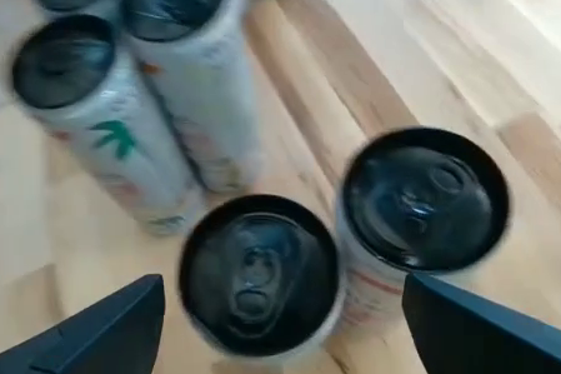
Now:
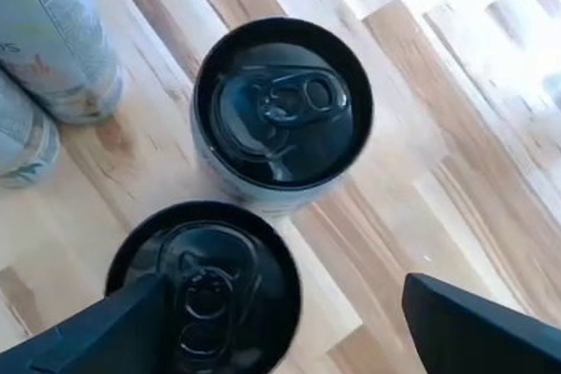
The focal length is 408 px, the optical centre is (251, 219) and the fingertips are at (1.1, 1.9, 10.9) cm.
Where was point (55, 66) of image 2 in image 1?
[216, 140]
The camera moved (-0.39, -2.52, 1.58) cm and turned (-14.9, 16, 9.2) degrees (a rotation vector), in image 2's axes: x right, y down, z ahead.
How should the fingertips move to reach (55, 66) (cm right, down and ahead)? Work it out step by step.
In image 1: (216, 140)
Lens distortion: small
Corrected for the turn = (216, 140) rotated by (14.9, -16, -9.2) degrees = (61, 28)
Parallax in y = 28 - 66 = -38 px
Pixels from centre = 28 - 219 = -191 px
Depth = (focal length * move down - pixels from centre * move ahead) / parallax = (408 * (-2.52) - (-191) * 1.58) / (-38) = (-1028.16 - (-301.78)) / (-38) = -726.38 / (-38) = 19.1 cm
Right of the camera = (x - centre x) * depth / focal length = (55 - 251) * 19.1 / 408 = -9.2 cm
Down from the camera = (y - centre y) * depth / focal length = (66 - 219) * 19.1 / 408 = -7.2 cm
Offset = (right, down, depth) - fingertips = (-9.2, -7.2, 19.1) - (1.1, 1.9, 10.9) = (-10.3, -9.1, 8.2) cm
Would closing now pinch that exact spot? no
